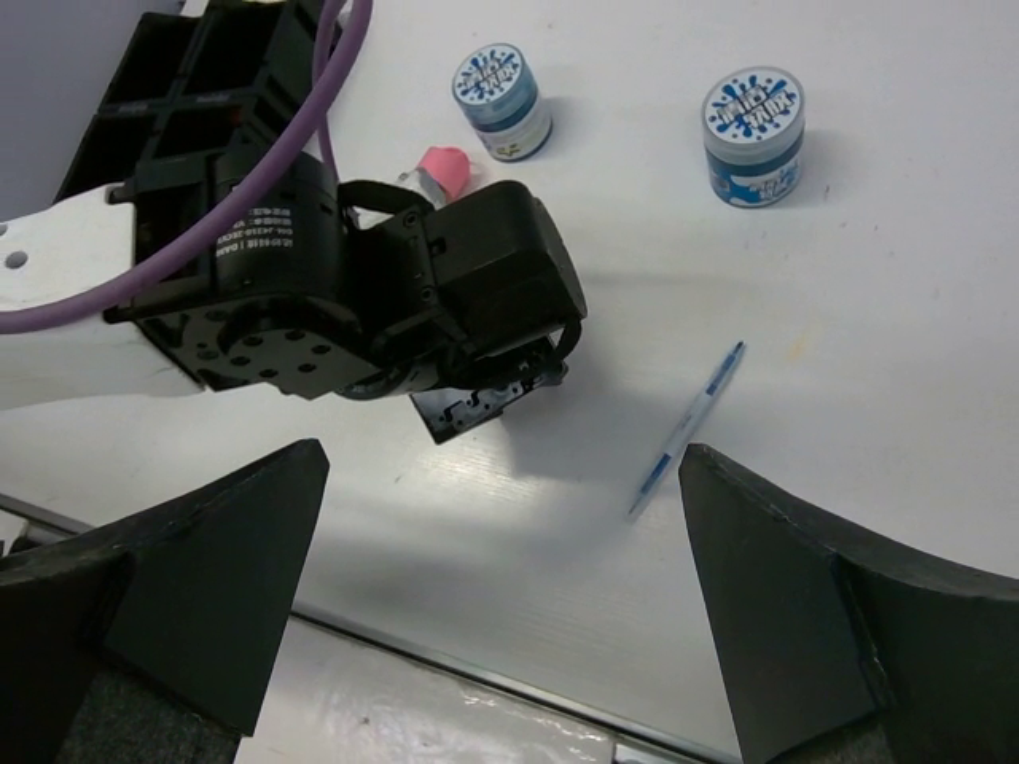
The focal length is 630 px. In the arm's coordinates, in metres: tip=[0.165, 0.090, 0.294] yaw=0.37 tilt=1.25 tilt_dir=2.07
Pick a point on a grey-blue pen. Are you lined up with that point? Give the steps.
Grey-blue pen: pixel (702, 405)
Spot straight below the gripper: (683, 553)
Offset right in the image ~ 0.022 m
Offset up in the image ~ 0.095 m
Image right, in the arm's axes = (cos(yaw), sin(yaw)) = (cos(0.37), sin(0.37)) = (0.932, 0.362)
Image up, in the arm's axes = (-sin(yaw), cos(yaw)) = (-0.362, 0.932)
Move = offset right * image right + offset up * image up = 0.022 * (0.932, 0.362) + 0.095 * (-0.362, 0.932) = (-0.014, 0.097) m
New position = tip + move = (0.165, 0.090) + (-0.014, 0.097) = (0.151, 0.187) m
Distance to move = sqrt((-0.014)**2 + 0.097**2) = 0.098 m
Lined up (within 0.02 m)? 0.098 >= 0.02, so no
